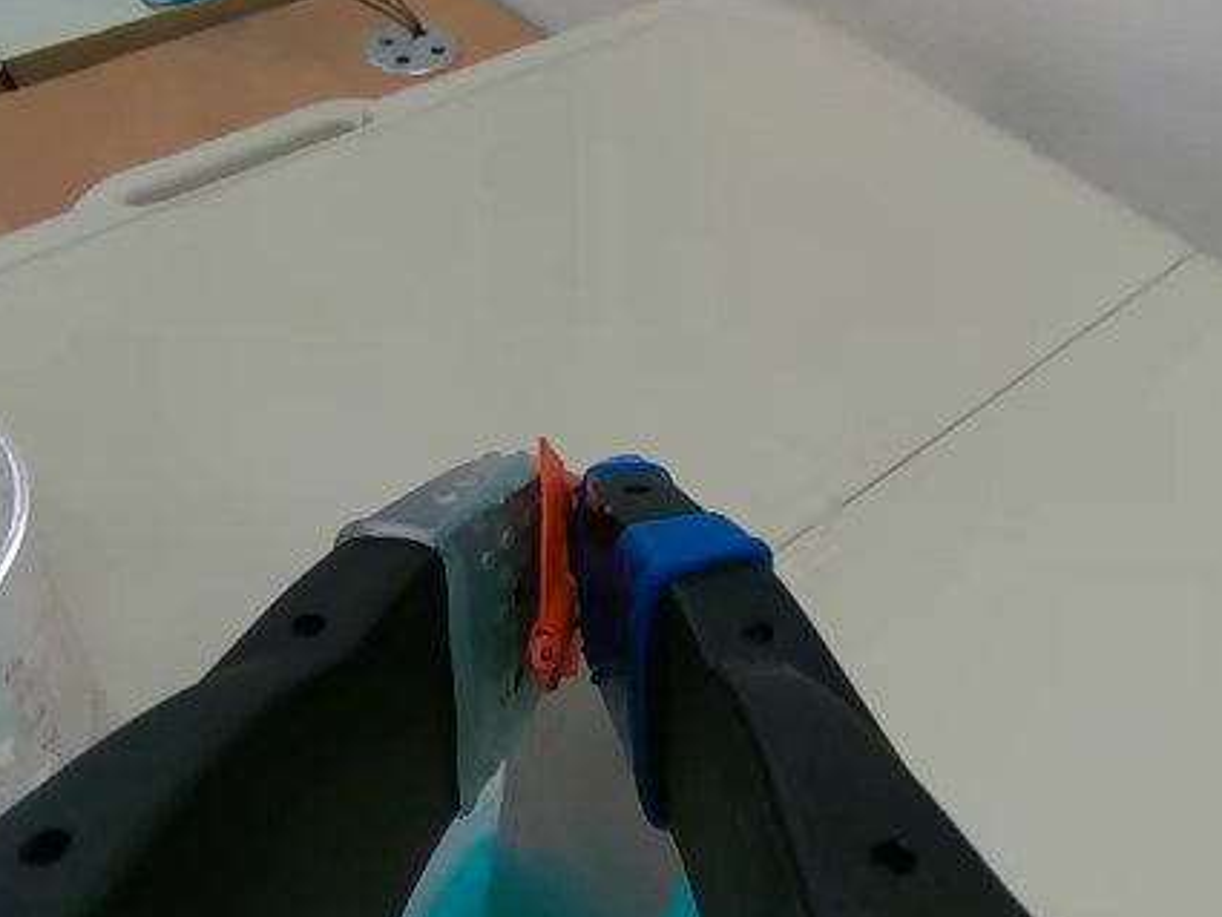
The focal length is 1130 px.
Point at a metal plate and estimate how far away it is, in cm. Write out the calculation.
Position in the image: (401, 50)
Opposite edges: (363, 50), (458, 50)
Size in the image = 458 - 363 = 95 px
Physical size ≈ 7.5 cm
Depth = focal length × physical size / size in the image = 1130 × 7.5 / 95 = 89.2 cm
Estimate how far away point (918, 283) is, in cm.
41.9
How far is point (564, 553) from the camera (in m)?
0.12
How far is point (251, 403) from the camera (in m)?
0.36
